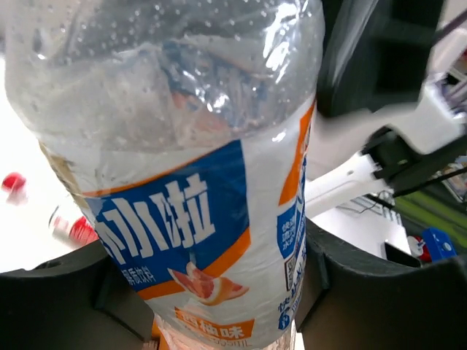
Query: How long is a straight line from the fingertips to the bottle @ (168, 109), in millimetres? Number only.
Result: 96
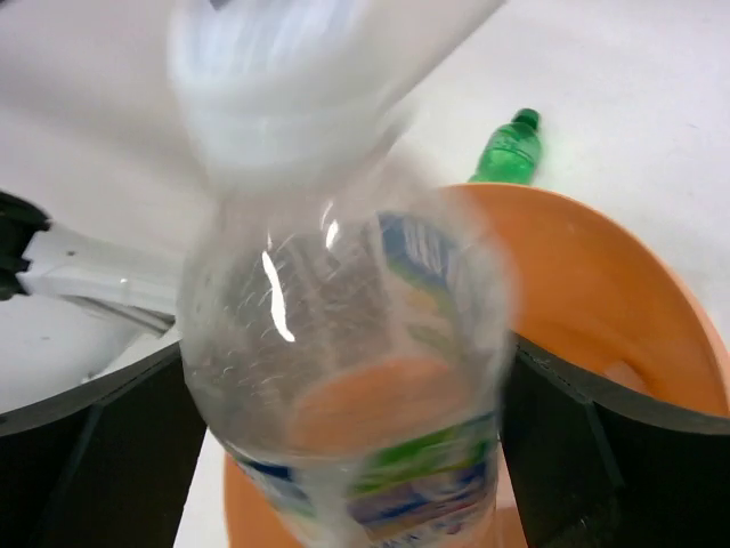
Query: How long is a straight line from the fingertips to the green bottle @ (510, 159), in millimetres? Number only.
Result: 402
